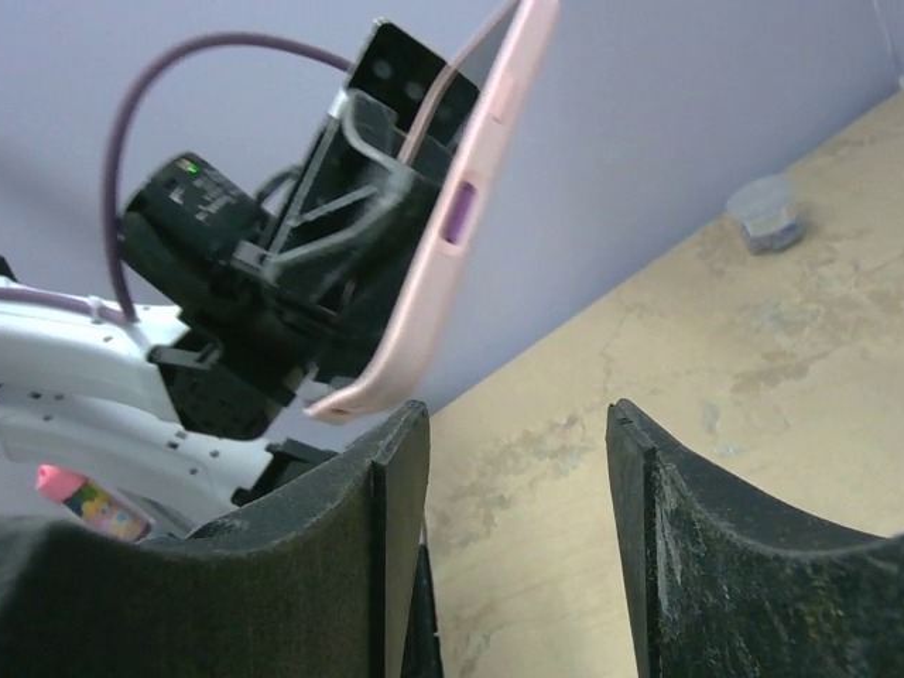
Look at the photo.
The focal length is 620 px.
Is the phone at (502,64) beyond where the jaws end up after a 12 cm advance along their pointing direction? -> no
